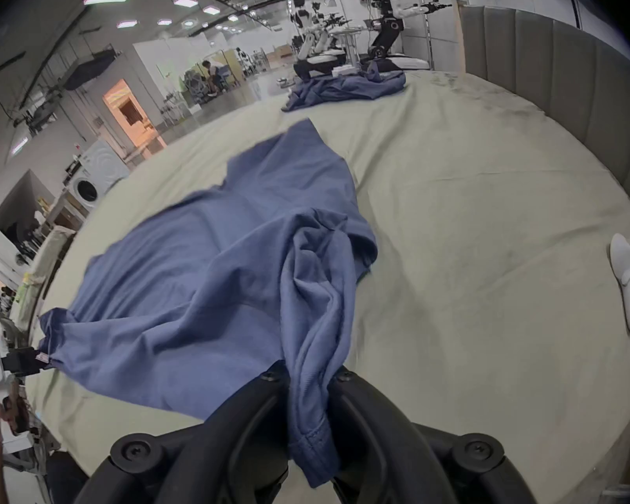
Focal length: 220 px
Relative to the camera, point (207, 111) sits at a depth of 383.7 cm.
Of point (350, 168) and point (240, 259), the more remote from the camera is point (350, 168).
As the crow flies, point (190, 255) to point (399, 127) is 40.0 cm.
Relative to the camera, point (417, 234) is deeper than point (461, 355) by 7.3 cm.
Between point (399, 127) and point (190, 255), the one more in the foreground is point (190, 255).
